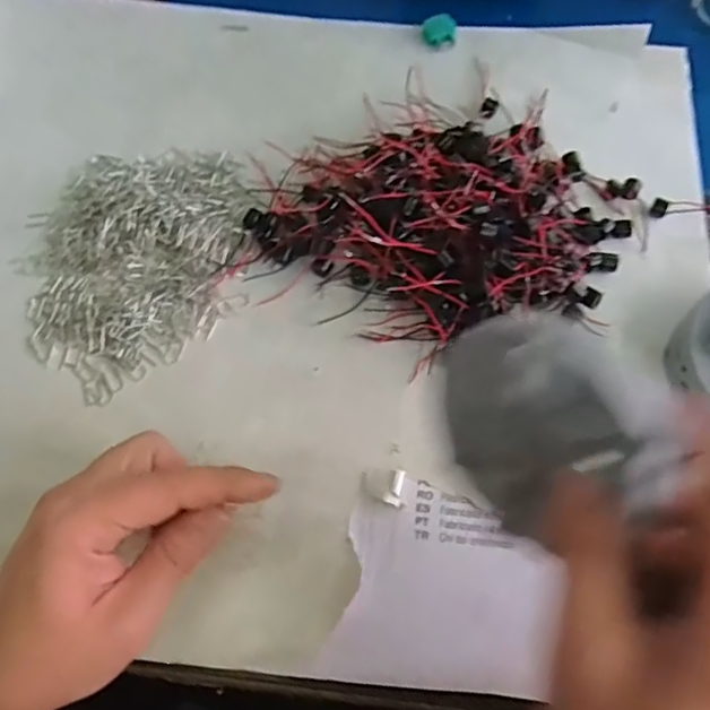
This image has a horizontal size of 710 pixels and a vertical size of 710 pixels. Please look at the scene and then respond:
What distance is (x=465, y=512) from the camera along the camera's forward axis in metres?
0.346

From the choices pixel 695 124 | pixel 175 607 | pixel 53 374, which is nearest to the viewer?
pixel 175 607

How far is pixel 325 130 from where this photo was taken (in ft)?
1.506

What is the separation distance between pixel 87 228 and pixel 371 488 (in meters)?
0.241

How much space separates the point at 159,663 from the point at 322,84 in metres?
0.390

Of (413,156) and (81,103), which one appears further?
(81,103)

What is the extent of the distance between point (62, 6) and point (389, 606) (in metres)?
0.489

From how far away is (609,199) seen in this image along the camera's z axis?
0.420m

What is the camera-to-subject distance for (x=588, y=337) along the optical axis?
385 mm

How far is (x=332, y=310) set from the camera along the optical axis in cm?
39.4

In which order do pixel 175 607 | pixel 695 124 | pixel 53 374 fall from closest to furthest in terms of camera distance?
pixel 175 607 → pixel 53 374 → pixel 695 124

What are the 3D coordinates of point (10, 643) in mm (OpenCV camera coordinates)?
(-132, 111, 248)

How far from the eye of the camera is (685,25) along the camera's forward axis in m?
0.485

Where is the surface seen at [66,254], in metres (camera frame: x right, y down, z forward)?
(-0.181, -0.063, 0.404)

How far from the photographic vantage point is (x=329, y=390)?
1.235 ft

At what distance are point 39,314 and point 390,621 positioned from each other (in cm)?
26.9

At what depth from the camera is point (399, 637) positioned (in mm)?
324

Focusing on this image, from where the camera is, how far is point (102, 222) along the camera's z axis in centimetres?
40.4

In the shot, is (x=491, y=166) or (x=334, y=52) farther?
(x=334, y=52)

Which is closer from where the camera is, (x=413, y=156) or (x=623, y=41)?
(x=413, y=156)

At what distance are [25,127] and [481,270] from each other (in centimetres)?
32.3

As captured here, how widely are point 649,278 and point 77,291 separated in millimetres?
353

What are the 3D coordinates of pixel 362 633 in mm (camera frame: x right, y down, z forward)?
(4, 139, 322)
